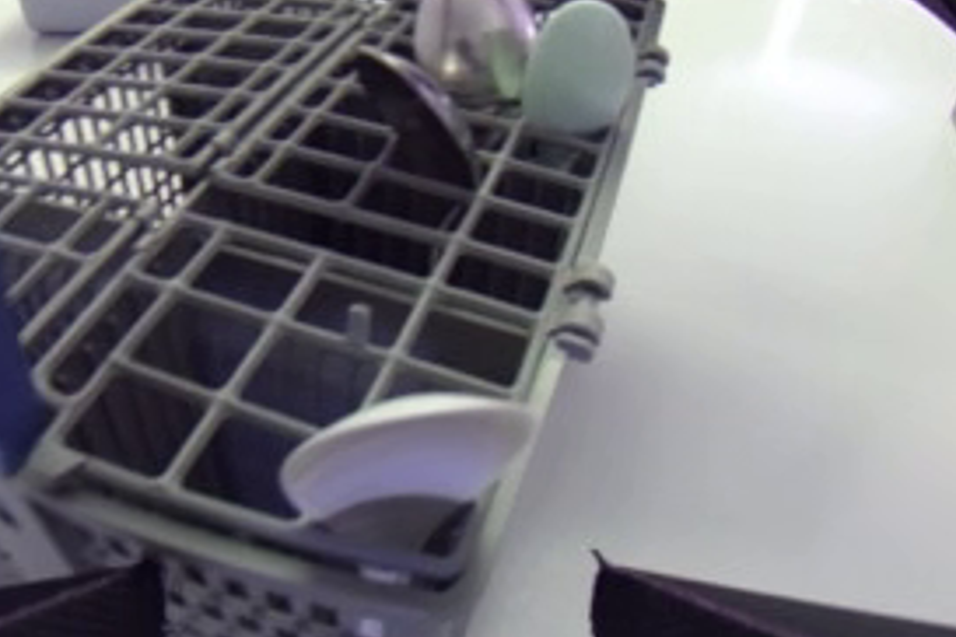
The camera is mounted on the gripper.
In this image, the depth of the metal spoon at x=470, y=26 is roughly 16 cm.
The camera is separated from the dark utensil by 13 cm.
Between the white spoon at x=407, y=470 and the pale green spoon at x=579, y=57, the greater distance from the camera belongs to the pale green spoon.
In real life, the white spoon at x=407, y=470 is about 3 cm long.
